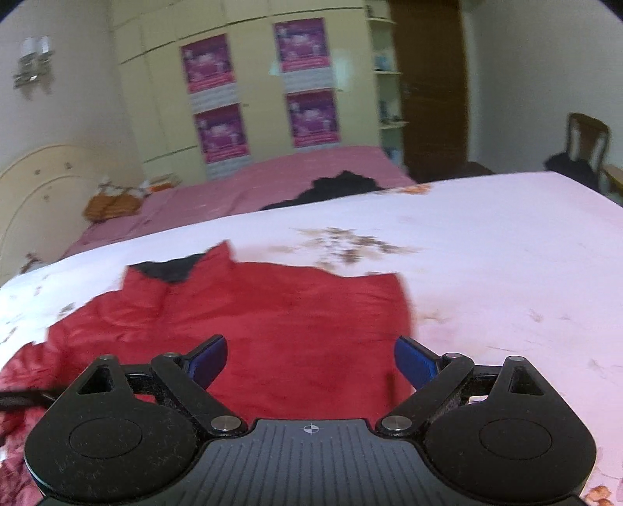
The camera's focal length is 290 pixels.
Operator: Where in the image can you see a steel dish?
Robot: Not found
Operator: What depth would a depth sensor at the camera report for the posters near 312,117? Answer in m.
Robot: 2.06
